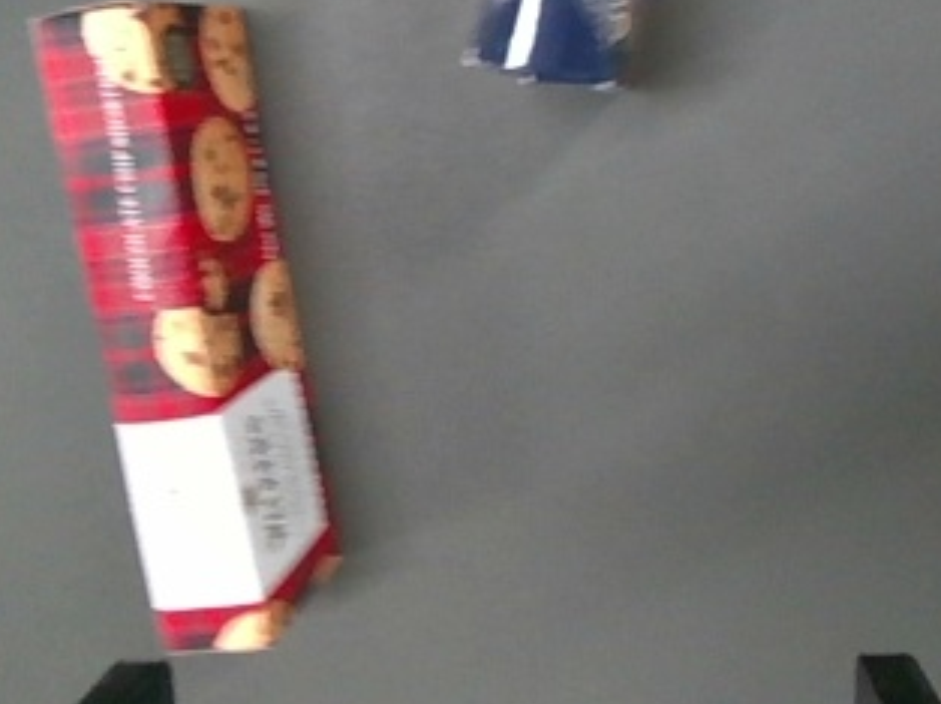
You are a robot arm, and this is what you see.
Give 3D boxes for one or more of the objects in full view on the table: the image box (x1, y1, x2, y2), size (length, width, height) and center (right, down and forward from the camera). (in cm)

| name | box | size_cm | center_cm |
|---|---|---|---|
| red cookie box | [33, 0, 340, 653] | [23.6, 5.2, 7.8] | [-10.2, -1.3, 46.8] |

